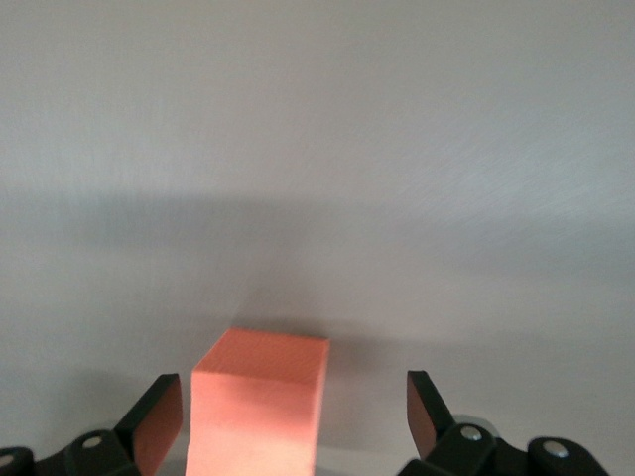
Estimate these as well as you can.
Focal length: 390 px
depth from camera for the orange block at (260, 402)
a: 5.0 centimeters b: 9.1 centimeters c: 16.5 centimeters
c
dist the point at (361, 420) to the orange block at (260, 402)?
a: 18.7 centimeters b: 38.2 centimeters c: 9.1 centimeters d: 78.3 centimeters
c
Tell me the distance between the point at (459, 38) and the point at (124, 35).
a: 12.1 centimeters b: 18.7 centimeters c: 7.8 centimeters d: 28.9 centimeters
b
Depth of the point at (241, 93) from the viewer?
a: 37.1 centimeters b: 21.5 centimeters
b
